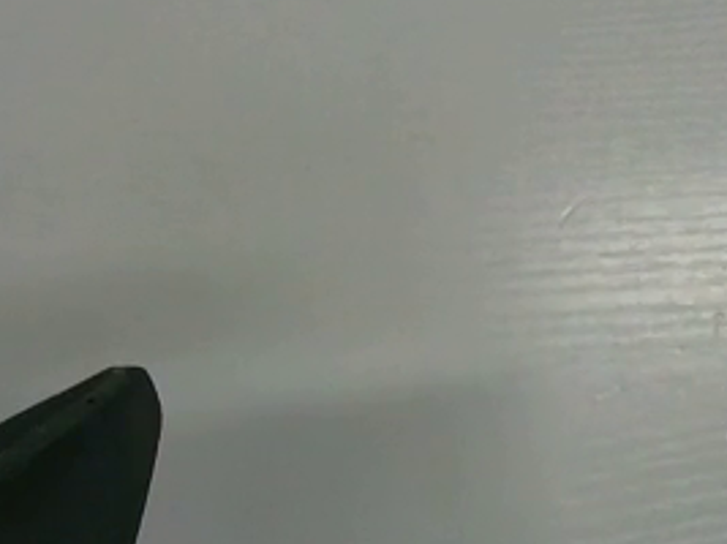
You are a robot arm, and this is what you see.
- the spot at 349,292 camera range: 265 millimetres
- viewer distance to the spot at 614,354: 261 millimetres
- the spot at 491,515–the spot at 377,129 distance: 100 millimetres
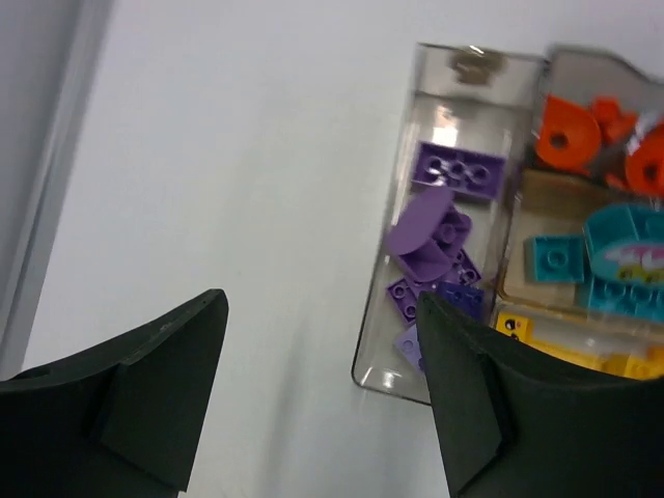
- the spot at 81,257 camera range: 362 millimetres
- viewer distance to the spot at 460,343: 98 millimetres
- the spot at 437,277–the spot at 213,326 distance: 184 millimetres
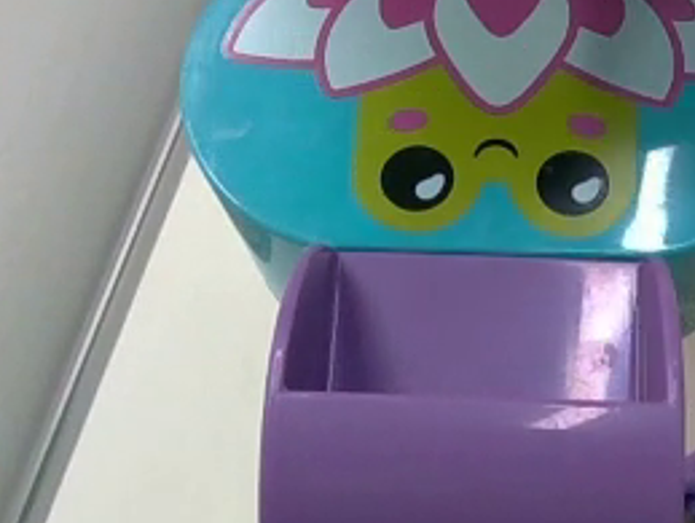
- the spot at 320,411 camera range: 79 millimetres
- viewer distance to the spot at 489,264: 95 millimetres
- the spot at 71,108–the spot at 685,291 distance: 543 millimetres
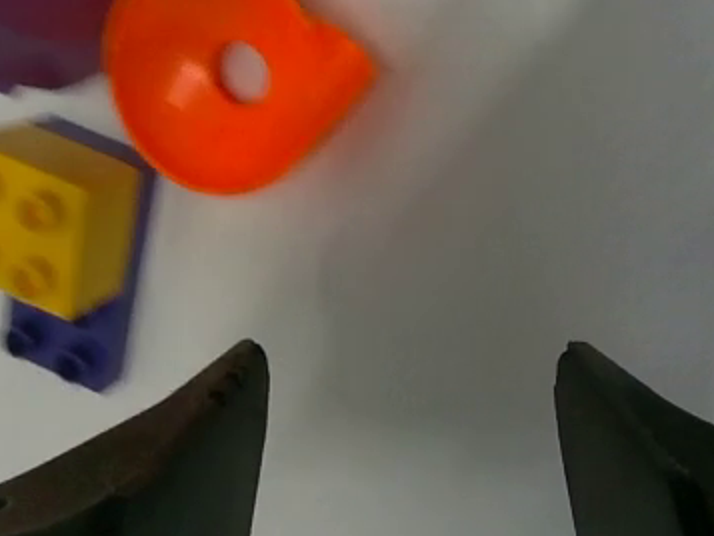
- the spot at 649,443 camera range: 92 millimetres
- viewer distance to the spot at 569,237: 158 millimetres
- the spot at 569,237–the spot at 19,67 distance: 110 millimetres
